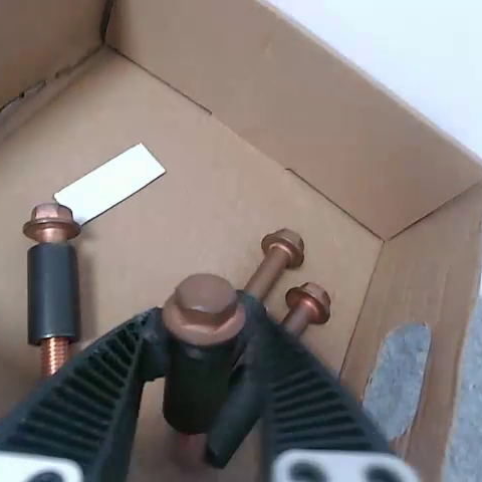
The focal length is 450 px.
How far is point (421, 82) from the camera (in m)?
0.208
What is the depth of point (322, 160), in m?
0.224
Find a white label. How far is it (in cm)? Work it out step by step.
Position in the image: (110, 183)
Endpoints: (99, 167), (121, 202)
Size in pixels = sqrt((121 - 99)**2 + (202 - 167)**2) = 41 px
Real size ~ 1.9 cm
Distance from the camera = focal length * real size / size in pixels = 450 * 1.9 / 41 = 20.9 cm
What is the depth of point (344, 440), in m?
0.081
